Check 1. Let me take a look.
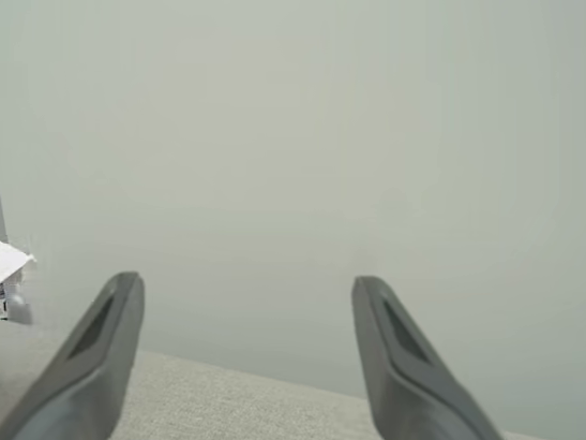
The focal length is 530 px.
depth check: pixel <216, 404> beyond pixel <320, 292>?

Nope

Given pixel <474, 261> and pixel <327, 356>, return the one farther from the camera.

Pixel <327, 356>

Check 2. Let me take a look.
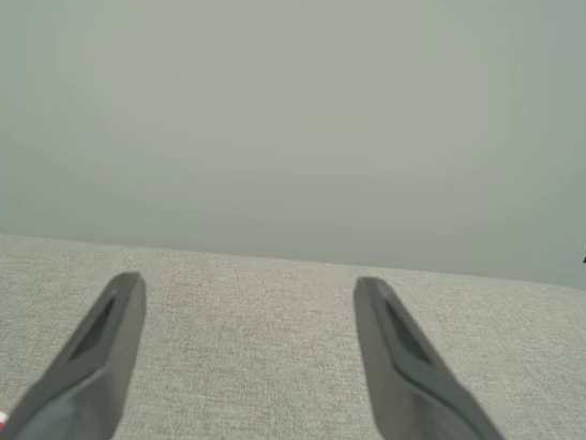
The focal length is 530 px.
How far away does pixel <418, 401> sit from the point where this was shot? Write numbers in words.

Eight centimetres

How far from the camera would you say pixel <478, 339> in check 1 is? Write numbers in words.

Fifty-seven centimetres

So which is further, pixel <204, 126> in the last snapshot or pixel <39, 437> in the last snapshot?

Pixel <204, 126> in the last snapshot

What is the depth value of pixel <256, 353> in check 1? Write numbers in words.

Sixty-seven centimetres

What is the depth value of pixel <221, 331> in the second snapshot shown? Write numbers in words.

Twenty-nine centimetres

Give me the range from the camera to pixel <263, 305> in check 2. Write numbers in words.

Thirty-two centimetres

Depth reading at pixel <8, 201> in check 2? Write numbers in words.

Fifty-eight centimetres

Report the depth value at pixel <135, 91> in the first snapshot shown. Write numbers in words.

Sixty-two centimetres

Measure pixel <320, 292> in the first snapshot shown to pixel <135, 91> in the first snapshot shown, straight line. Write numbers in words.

Thirty-two centimetres

